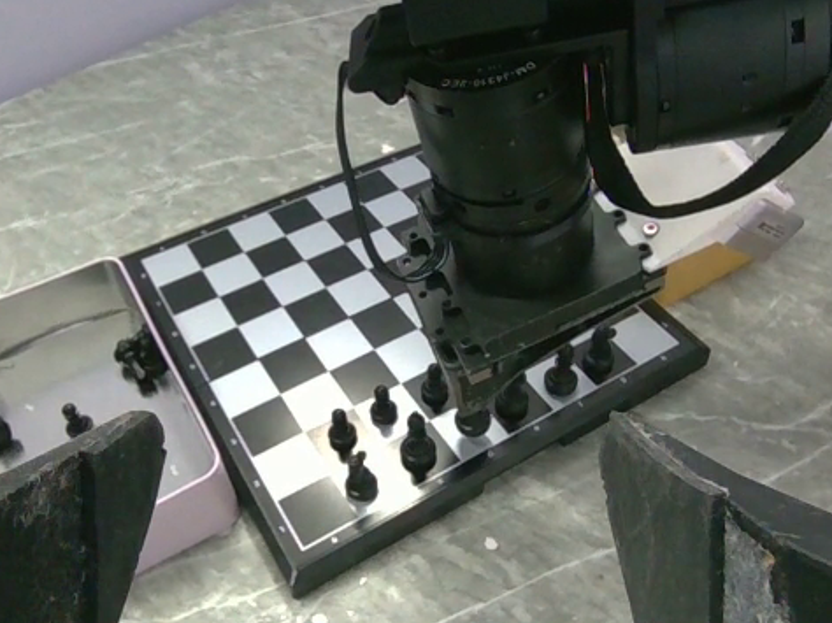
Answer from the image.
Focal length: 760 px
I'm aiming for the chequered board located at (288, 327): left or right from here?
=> left
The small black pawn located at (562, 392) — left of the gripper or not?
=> no
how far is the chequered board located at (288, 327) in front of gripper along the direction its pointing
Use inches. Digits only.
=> 9.2
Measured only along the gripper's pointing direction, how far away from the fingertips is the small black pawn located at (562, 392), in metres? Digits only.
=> 0.176
